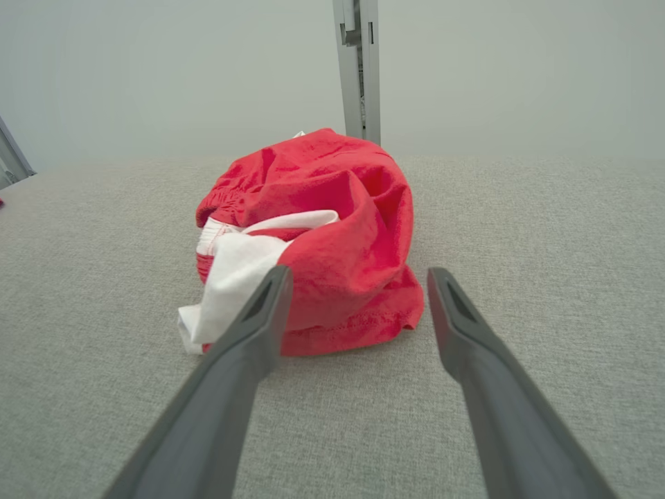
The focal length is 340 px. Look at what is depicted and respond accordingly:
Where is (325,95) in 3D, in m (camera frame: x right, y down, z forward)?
(-0.013, -0.317, 0.705)

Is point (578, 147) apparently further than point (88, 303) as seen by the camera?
Yes

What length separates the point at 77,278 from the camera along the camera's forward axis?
289 millimetres

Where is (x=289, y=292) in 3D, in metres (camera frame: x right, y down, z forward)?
(-0.013, 0.013, 0.106)

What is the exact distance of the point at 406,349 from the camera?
19.7 centimetres

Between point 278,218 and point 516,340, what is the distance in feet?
0.489

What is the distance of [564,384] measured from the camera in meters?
0.169

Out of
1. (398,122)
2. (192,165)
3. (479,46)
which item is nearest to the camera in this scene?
(192,165)

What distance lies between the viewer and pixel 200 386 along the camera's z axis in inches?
2.69

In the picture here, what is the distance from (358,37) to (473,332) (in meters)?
0.695

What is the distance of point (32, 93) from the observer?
85.5cm

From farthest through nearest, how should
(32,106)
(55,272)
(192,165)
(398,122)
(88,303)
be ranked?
(32,106) → (398,122) → (192,165) → (55,272) → (88,303)

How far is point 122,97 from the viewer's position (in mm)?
809

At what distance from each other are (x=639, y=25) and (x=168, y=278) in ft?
2.565

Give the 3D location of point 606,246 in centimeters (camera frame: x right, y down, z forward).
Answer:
(20.4, -0.2, 24.5)

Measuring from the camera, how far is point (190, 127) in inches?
32.11

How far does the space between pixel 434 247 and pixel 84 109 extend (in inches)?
38.18

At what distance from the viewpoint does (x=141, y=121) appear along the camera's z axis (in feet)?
2.741

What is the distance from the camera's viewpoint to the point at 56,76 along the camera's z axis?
81.4 centimetres

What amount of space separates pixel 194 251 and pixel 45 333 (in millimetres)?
116

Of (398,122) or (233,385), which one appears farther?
(398,122)

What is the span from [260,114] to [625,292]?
72.6 cm

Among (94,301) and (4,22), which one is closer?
(94,301)
